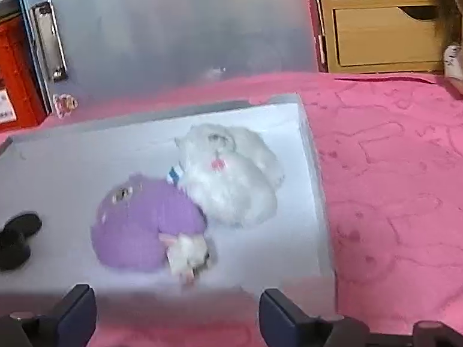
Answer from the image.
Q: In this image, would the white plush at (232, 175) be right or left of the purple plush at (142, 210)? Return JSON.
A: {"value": "right"}
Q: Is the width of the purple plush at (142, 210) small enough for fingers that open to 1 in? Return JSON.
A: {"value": false}
